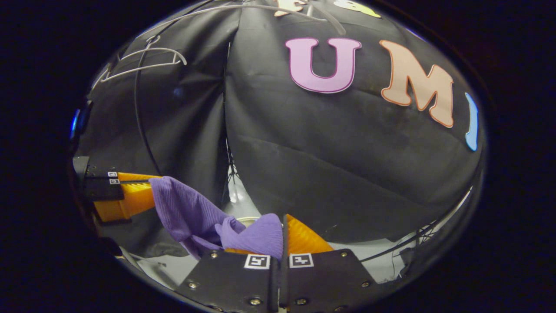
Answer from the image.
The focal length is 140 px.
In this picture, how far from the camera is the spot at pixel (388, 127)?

It's about 34.7 centimetres away.

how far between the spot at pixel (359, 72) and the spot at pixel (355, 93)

The distance is about 9.3 centimetres.

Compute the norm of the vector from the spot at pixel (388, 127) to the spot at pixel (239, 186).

Estimated: 82.5 centimetres.

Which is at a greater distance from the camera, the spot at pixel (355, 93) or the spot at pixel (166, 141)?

That would be the spot at pixel (166, 141).

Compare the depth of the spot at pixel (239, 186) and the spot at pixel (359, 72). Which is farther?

the spot at pixel (239, 186)

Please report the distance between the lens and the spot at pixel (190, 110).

Around 46.8 centimetres.

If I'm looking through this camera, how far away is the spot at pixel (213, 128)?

Depth: 58.7 centimetres.

